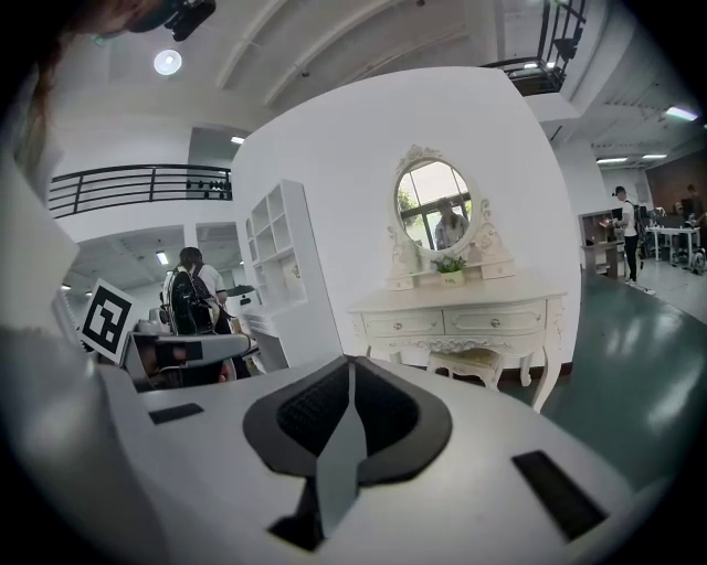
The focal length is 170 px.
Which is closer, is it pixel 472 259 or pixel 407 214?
pixel 472 259

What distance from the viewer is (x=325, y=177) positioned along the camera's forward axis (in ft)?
4.372

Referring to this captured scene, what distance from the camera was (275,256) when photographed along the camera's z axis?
1616 millimetres

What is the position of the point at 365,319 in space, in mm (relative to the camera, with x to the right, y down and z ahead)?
(58, 208, 838)

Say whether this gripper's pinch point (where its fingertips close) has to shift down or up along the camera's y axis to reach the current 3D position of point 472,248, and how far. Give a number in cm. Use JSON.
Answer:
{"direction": "up", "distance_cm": 21.1}

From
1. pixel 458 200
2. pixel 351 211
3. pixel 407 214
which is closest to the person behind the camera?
pixel 458 200

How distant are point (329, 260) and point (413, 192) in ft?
2.927

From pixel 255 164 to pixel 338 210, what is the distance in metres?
1.931

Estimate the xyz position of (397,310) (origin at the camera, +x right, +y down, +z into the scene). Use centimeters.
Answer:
(19.3, 14.2, 72.3)

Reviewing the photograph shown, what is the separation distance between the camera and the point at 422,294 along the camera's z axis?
80.5cm

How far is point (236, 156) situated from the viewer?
2506 mm

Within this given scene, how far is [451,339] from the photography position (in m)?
0.618

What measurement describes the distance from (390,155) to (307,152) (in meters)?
0.924

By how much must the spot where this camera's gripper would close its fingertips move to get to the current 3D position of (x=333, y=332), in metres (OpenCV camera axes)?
(-0.194, 0.472, 1.470)

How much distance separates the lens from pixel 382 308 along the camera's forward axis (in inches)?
30.02

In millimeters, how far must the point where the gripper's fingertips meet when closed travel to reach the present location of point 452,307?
631

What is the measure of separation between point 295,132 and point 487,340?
93.22 inches

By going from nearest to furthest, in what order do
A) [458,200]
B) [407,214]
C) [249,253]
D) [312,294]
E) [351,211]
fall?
[458,200] < [407,214] < [351,211] < [312,294] < [249,253]

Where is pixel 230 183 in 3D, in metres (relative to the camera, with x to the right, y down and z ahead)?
(-2.713, -2.097, 2.895)

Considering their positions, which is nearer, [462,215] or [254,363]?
[462,215]

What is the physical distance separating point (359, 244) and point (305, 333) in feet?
2.794

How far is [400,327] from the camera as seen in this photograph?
0.728 meters

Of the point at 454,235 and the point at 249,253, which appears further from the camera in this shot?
the point at 249,253

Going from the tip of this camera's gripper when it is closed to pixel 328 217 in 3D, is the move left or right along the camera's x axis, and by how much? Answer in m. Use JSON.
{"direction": "left", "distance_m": 0.212}

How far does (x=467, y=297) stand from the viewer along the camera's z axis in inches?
23.20

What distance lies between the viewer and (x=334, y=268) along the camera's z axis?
58.23 inches

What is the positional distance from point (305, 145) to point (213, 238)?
3.383 m
